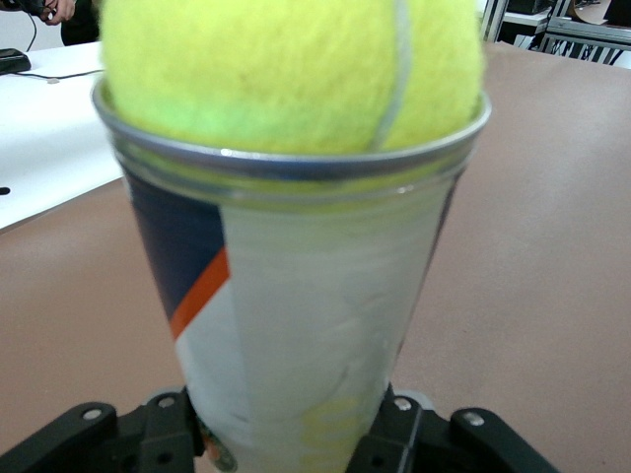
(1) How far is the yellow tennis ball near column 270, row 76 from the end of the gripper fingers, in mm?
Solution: 137 mm
